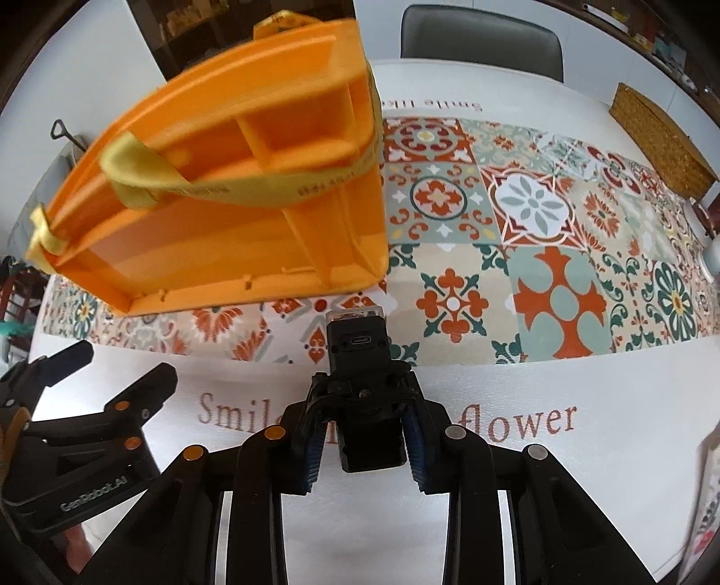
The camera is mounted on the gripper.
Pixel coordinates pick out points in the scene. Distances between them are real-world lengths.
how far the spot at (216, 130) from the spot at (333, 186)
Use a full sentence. Measured in 3D, the distance from the spot at (216, 130) to the spot at (333, 186) is 54 mm.
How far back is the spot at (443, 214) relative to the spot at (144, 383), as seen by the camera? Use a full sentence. The spot at (443, 214) is more remote from the camera than the spot at (144, 383) by 113 mm.
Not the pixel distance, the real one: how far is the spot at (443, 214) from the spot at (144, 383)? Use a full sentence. The segment joining the spot at (443, 214) and the spot at (144, 383) has a length of 236 mm.
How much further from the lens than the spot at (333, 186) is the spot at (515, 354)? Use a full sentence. Measured from the camera, the spot at (515, 354) sits behind the spot at (333, 186) by 58 mm.
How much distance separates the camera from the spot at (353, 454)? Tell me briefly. The spot at (353, 454) sits 106 mm from the camera.
